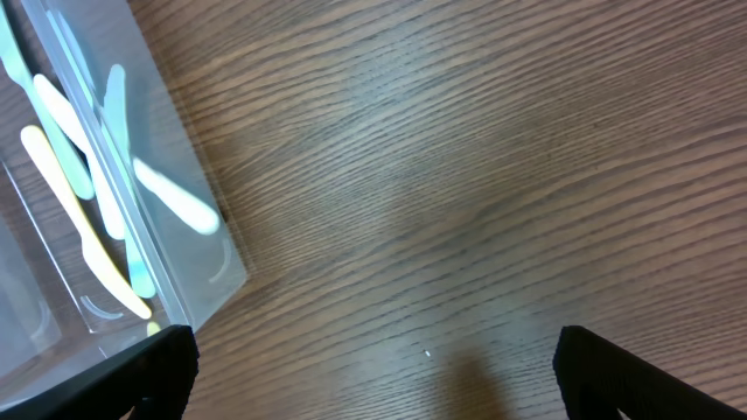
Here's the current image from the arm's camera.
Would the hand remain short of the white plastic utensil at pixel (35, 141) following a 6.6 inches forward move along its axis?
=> yes
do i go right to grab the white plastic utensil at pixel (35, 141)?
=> no
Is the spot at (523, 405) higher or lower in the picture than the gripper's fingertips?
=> lower
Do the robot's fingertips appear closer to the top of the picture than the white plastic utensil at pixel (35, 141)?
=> no
